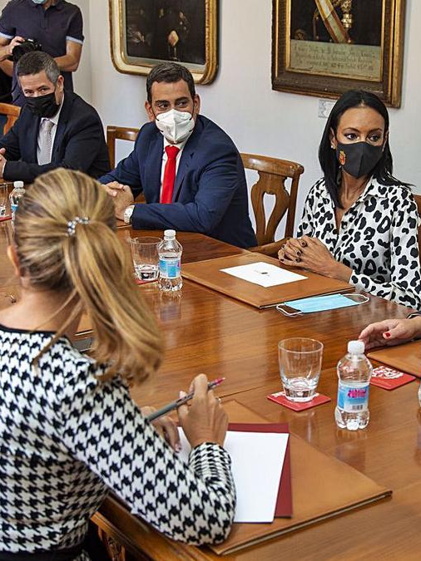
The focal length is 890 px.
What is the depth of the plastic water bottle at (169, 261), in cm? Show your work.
Edges: (169, 229), (169, 292)
Real span: about 17.6 cm
Span in the image = 292 - 229 = 63 px
Depth = focal length * real span / span in the image = 890 * 17.6 / 63 = 248.6 cm
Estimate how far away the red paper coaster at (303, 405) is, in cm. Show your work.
Edges: (266, 397), (330, 400)
Real span: about 12.5 cm
Span in the image = sqrt((330 - 266)^2 + (400 - 397)^2) = 64 px
Depth = focal length * real span / span in the image = 890 * 12.5 / 64 = 173.8 cm
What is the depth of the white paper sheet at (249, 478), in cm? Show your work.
Edges: (179, 457), (286, 457)
Real span: about 17.5 cm
Span in the image = 286 - 179 = 107 px
Depth = focal length * real span / span in the image = 890 * 17.5 / 107 = 145.6 cm
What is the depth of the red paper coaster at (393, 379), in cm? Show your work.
Edges: (372, 368), (412, 381)
Real span: about 8.8 cm
Span in the image = sqrt((412 - 372)^2 + (381 - 368)^2) = 42 px
Depth = focal length * real span / span in the image = 890 * 8.8 / 42 = 186.5 cm
